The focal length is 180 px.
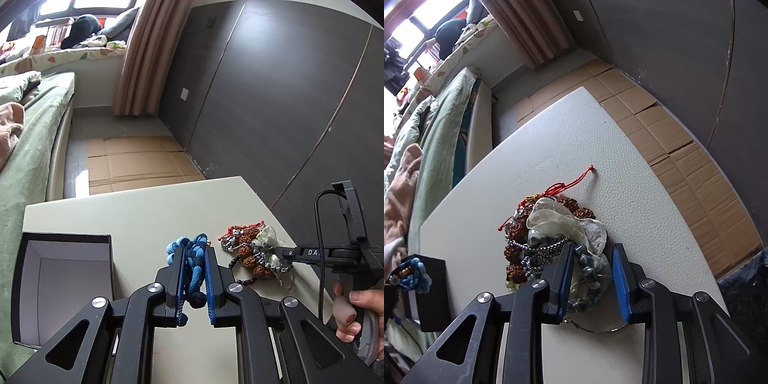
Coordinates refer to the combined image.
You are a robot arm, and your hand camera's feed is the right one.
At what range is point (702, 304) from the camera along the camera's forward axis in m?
0.052

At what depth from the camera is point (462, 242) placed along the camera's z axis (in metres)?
0.210

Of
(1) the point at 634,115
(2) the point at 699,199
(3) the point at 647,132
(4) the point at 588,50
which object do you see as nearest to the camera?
(2) the point at 699,199

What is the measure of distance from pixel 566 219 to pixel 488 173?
0.165 meters

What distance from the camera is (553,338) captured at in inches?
4.69

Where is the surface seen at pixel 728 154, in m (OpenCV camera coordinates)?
(0.459, -0.128, 0.402)

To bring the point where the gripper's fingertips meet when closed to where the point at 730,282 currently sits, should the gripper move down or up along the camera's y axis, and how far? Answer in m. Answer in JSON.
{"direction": "down", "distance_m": 0.213}

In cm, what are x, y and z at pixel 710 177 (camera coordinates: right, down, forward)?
(44.5, -5.5, 48.6)

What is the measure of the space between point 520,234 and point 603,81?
100.6 cm

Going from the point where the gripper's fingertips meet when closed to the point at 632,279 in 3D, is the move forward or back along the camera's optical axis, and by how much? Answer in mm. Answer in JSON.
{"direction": "back", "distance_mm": 51}

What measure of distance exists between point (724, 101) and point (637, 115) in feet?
1.356

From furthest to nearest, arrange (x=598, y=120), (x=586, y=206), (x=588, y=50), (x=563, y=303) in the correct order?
1. (x=588, y=50)
2. (x=598, y=120)
3. (x=586, y=206)
4. (x=563, y=303)

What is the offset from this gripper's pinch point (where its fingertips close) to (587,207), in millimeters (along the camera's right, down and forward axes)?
(-2, -32, 23)

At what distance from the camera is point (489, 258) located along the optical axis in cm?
17.9

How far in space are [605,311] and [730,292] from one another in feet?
1.658

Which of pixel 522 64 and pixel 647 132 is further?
pixel 522 64

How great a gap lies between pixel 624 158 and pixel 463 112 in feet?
3.030

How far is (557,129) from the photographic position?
199 millimetres

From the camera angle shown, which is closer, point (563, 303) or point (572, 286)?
point (563, 303)

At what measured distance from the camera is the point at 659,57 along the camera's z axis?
0.462m

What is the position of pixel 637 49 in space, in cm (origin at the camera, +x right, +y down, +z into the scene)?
(23.2, -59.2, 54.7)

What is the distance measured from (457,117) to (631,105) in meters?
0.801

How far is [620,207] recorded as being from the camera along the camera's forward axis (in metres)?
0.137

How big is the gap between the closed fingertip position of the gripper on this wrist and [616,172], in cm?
6.8

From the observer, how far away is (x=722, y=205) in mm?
438

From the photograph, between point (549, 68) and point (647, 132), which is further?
point (549, 68)

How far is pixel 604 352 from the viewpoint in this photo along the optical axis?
9.9 cm
